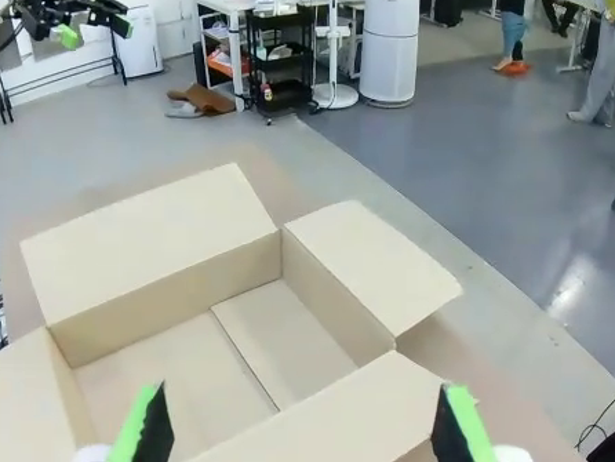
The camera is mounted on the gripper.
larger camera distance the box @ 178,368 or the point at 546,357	The point at 546,357
